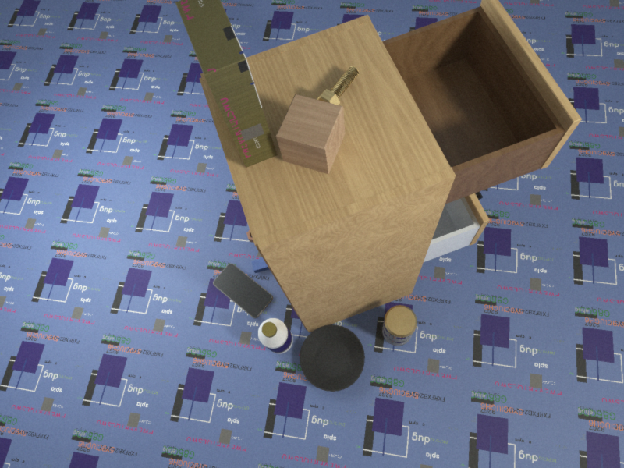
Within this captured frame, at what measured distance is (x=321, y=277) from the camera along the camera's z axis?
30.21 inches

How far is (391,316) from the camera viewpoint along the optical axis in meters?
0.986

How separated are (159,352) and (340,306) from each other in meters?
0.454

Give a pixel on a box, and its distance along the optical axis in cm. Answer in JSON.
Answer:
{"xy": [228, 77], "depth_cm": 47.0}

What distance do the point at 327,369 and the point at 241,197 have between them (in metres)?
0.595

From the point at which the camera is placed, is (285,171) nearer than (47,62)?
Yes

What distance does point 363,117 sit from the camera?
0.631 m

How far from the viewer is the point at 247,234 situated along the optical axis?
1.198m

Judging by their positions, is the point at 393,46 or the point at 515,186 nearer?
the point at 393,46

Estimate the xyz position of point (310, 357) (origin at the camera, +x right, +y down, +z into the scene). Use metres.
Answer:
(-0.003, 0.276, 1.083)

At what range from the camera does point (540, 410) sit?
100.6 cm

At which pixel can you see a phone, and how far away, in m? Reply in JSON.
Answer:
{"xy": [242, 290], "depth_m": 1.156}

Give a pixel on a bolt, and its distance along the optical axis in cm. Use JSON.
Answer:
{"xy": [339, 86], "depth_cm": 62.9}

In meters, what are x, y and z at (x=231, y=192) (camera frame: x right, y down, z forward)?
(-0.211, -0.109, 1.265)

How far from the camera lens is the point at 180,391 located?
109.3 cm

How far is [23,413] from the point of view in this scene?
1.110 metres

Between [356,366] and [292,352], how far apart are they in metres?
0.150

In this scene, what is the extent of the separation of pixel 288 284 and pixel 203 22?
0.393 metres

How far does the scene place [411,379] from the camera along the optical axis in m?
1.054

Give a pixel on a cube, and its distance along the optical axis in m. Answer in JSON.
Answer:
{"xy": [311, 133], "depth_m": 0.557}

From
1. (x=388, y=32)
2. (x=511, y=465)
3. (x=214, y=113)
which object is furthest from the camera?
(x=388, y=32)
